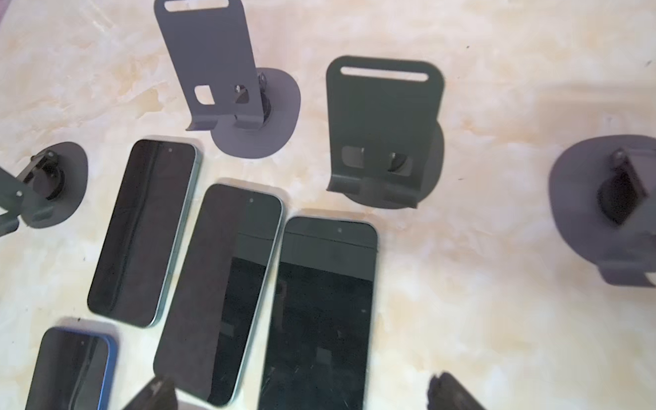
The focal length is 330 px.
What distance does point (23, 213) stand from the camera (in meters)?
0.268

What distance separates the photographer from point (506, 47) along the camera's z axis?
0.873 ft

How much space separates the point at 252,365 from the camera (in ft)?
0.777

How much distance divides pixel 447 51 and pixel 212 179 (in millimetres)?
215

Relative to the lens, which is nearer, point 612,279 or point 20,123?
point 612,279

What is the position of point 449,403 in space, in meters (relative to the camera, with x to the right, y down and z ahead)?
(0.029, 0.046, 0.085)

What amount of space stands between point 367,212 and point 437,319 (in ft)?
0.266

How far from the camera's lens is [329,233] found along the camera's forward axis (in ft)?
0.799

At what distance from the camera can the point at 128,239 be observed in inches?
10.61

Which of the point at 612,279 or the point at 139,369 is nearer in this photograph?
the point at 612,279

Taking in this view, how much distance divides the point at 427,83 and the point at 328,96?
0.047 meters

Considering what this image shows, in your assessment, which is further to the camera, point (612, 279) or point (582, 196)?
point (582, 196)

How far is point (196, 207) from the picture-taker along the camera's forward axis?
0.276 m

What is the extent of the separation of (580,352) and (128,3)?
1.629 feet

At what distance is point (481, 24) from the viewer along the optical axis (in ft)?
0.900

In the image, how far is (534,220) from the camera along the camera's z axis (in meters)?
0.232

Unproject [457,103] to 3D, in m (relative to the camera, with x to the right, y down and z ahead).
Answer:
(0.096, -0.072, 0.261)

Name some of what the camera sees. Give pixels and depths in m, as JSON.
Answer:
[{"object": "phone stands", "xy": [385, 132], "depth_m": 0.184}]
